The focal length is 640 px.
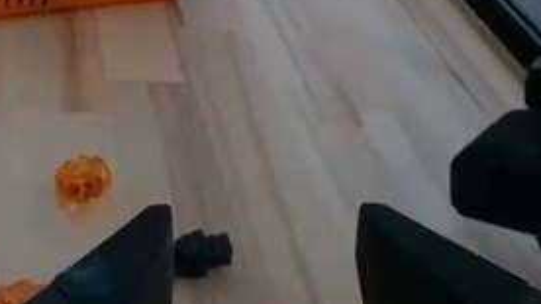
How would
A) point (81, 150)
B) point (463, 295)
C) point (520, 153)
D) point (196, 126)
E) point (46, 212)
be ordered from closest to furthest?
1. point (463, 295)
2. point (520, 153)
3. point (46, 212)
4. point (81, 150)
5. point (196, 126)

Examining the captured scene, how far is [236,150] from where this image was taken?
0.310 metres

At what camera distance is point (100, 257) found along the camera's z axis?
8.2cm

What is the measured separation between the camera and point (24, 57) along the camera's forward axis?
309 millimetres

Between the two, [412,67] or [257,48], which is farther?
[412,67]

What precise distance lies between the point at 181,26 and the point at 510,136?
0.210m

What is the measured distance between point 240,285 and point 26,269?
0.268 ft

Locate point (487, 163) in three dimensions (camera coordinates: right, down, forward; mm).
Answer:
(68, 3, 212)

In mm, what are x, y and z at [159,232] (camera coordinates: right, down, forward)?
(-16, 12, 93)

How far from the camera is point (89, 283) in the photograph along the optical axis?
0.074 m

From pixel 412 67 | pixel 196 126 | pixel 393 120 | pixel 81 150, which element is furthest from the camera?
pixel 412 67

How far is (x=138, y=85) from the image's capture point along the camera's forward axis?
1.055ft

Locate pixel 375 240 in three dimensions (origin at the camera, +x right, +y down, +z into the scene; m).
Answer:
(0.015, 0.013, 0.099)

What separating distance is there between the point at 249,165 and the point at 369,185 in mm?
61

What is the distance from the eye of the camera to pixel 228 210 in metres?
0.280

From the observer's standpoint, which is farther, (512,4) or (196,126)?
(512,4)

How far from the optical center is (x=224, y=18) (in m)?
0.391

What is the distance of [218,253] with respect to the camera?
251 millimetres

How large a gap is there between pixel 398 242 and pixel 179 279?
0.168 m

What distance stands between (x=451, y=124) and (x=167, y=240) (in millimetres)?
316

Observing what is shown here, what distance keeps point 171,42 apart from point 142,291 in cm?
29.4

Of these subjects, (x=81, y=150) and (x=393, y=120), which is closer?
(x=81, y=150)

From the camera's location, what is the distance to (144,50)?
0.344 metres
